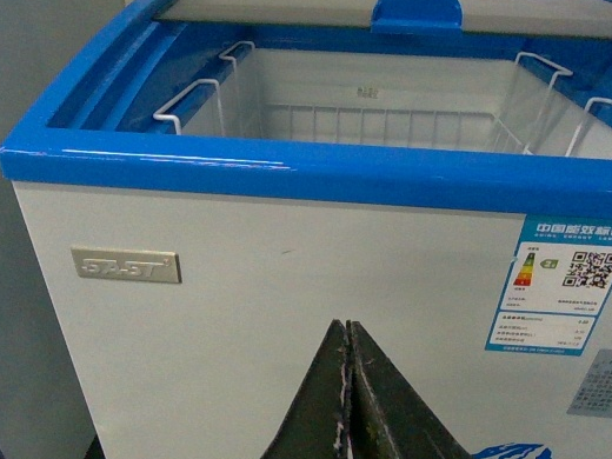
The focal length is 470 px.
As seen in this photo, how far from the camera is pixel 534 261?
27.2 cm

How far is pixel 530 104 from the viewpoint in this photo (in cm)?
62.4

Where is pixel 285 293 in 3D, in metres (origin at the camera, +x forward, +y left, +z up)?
(0.295, 0.013, -0.040)

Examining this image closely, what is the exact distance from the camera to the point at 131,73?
0.360 m

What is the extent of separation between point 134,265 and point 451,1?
34.6 centimetres

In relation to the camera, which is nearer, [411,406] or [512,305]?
[411,406]

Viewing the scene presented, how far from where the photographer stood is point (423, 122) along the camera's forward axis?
0.754 meters

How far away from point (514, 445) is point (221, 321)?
0.240m

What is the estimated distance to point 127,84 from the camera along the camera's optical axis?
35.2 centimetres

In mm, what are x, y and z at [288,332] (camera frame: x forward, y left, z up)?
(310, 11, -68)

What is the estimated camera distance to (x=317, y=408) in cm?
7.1

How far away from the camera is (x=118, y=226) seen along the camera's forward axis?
0.279 metres

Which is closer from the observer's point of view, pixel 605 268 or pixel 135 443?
pixel 605 268

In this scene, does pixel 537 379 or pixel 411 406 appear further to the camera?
pixel 537 379

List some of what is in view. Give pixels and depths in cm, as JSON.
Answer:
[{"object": "small metal nameplate", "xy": [126, 265], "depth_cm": 29.2}]

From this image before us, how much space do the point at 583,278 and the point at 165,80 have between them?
1.138 feet

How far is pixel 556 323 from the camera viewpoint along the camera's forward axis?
292 millimetres

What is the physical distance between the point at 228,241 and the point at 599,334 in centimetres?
23.9
